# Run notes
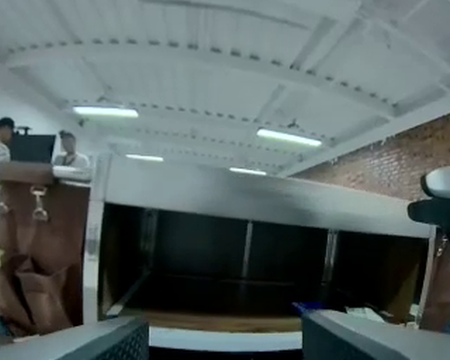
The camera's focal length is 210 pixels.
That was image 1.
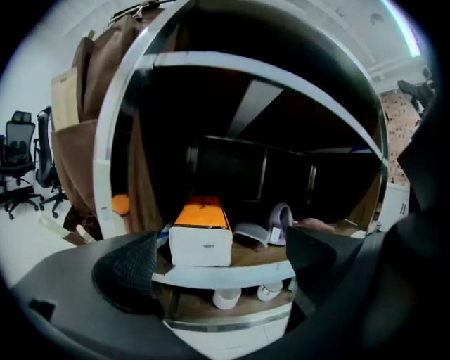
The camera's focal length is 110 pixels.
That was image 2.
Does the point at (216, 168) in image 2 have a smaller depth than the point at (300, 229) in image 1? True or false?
True.
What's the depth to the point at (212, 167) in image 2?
Approximately 51.9 centimetres.
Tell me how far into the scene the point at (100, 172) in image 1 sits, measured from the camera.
Approximately 31.8 centimetres.
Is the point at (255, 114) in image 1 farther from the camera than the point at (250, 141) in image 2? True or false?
True.
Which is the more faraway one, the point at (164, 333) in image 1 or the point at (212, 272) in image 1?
The point at (212, 272) in image 1.
